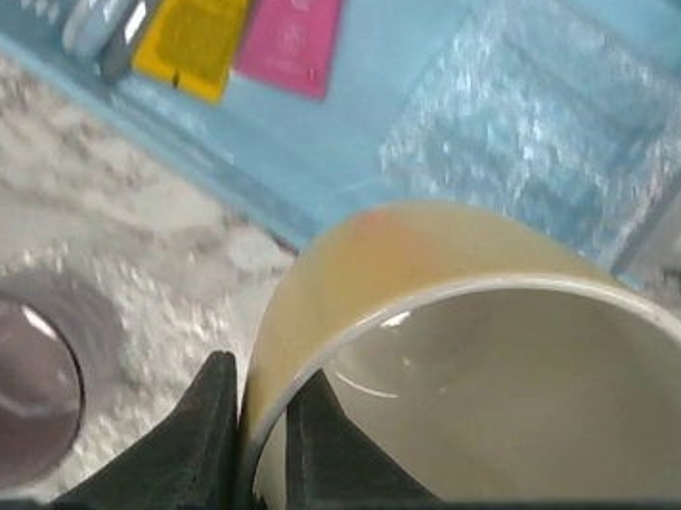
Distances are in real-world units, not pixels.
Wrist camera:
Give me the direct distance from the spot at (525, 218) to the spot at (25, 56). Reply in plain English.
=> Just about 25.0 centimeters.
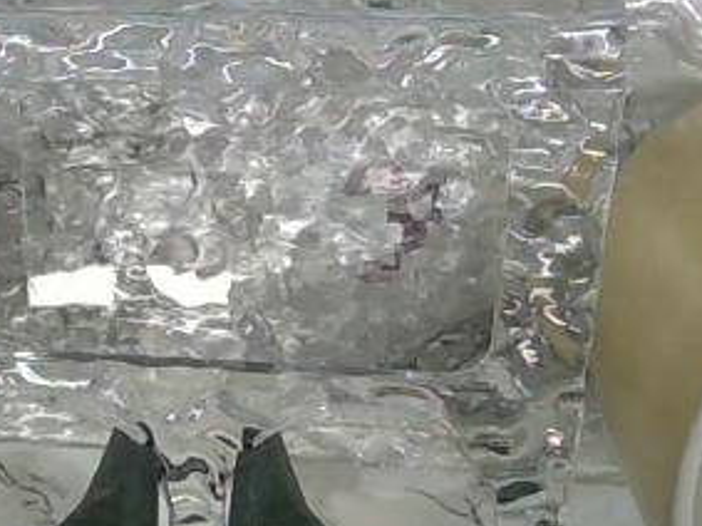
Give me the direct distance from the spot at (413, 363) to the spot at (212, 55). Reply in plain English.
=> Just about 5.1 centimeters.
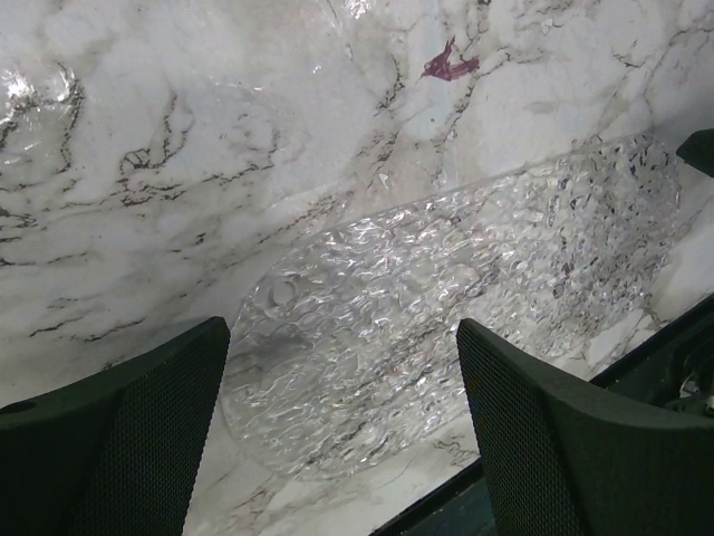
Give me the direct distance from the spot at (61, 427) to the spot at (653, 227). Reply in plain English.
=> Just about 31.6 centimeters.
